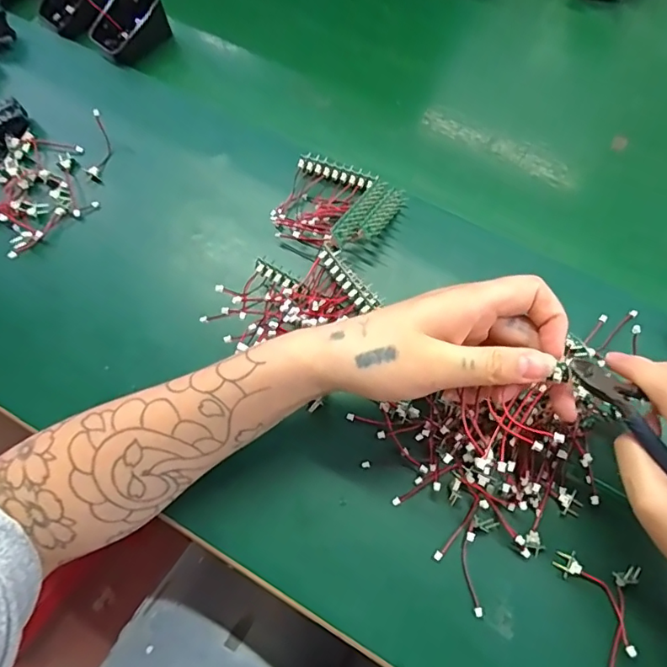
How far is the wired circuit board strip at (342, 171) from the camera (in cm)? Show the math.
Edges: (298, 160), (375, 183)
True size ≈ 6.5 cm
Size in the image = √((375 - 298)² + (183 - 160)²) = 80 px
Focal length ≈ 510 px
Depth = focal length × true size / size in the image = 510 × 6.5 / 80 = 41.4 cm
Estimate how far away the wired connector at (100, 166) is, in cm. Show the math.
Edges: (99, 110), (91, 181)
True size ≈ 6.0 cm
Size in the image = √((99 - 91)² + (181 - 110)²) = 71 px
Depth = focal length × true size / size in the image = 510 × 6.0 / 71 = 43.1 cm
